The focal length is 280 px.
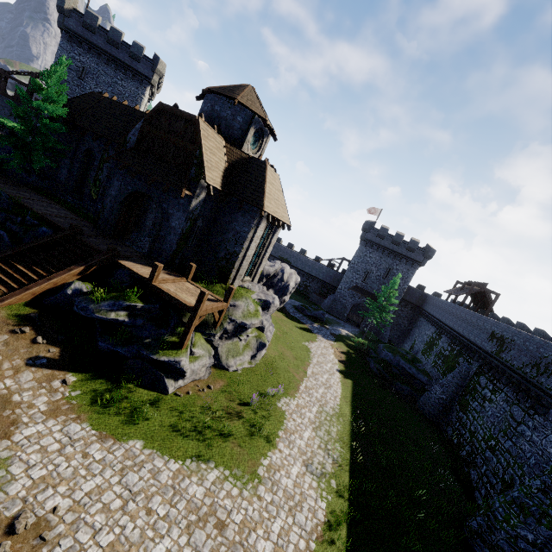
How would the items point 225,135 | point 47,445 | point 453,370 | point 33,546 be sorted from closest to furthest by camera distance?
1. point 33,546
2. point 47,445
3. point 225,135
4. point 453,370

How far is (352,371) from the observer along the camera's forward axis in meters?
27.1

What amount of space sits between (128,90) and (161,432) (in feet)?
140

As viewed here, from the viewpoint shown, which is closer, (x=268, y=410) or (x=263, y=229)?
(x=268, y=410)

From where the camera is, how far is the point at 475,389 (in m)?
22.1

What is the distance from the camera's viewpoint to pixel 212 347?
55.1ft

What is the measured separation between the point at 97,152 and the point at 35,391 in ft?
63.8

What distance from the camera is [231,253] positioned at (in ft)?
62.3

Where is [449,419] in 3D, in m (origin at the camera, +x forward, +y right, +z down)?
(23.39, 14.73, 12.17)

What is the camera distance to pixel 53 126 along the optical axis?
66.3ft

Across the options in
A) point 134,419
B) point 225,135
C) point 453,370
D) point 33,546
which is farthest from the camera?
point 453,370

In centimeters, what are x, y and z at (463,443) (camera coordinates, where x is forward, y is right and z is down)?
(2022, 1374, 1229)

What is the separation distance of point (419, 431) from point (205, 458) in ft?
59.3

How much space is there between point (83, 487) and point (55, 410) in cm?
322

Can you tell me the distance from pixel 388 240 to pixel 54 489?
46.7m

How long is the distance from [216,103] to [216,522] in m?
22.6

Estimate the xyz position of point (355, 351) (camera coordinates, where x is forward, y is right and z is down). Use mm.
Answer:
(33469, 9675, 9152)

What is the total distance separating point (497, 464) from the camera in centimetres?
1647

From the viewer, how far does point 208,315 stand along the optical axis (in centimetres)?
1680

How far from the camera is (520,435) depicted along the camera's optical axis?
15914 millimetres

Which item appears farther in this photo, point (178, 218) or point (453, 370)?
point (453, 370)

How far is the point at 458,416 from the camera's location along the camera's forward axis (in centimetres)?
2248
